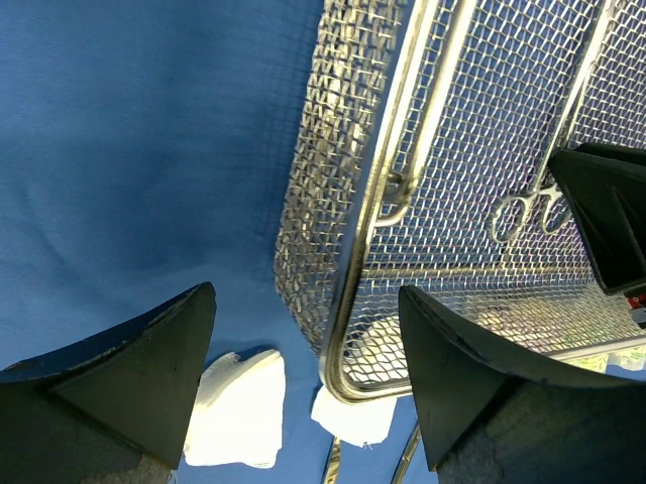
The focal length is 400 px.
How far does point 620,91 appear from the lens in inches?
9.22

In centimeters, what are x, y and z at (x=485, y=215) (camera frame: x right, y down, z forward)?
(9.6, -1.8, 23.1)

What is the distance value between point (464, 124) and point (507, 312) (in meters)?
0.108

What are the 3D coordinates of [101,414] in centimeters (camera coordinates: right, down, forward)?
(-4.1, 3.1, 7.3)

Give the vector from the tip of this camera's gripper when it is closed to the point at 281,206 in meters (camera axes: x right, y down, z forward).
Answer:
(-0.012, -0.034, 0.022)

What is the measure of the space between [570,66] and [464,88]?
0.074 metres

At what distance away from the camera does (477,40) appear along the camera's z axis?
0.174 metres

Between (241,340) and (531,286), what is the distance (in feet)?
0.644

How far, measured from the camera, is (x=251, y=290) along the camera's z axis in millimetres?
184

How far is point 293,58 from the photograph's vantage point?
0.147 metres

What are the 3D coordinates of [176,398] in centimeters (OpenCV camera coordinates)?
(-4.0, 4.2, 10.9)

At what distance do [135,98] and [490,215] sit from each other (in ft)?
0.633

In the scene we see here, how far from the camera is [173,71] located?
0.132 meters

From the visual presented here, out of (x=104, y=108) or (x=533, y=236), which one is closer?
(x=104, y=108)

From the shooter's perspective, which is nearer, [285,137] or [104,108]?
[104,108]

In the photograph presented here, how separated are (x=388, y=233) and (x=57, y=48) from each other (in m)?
0.152

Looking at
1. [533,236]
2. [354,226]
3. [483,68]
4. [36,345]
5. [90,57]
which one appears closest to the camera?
[354,226]

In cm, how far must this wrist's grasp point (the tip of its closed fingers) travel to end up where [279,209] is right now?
4.2

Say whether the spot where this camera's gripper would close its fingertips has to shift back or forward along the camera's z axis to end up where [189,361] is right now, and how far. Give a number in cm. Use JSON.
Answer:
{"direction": "back", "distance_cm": 3.0}

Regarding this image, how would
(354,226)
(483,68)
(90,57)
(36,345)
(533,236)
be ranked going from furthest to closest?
(533,236) → (483,68) → (36,345) → (90,57) → (354,226)

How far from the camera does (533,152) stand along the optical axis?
0.226 m

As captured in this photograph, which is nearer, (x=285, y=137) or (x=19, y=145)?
(x=19, y=145)

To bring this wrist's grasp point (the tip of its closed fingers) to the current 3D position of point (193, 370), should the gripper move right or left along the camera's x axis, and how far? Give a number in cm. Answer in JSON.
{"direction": "left", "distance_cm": 3.5}

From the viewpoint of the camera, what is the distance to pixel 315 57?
144 millimetres

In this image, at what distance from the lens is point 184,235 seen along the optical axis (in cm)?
15.8

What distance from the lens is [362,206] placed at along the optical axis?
9.6cm

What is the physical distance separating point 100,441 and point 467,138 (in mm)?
194
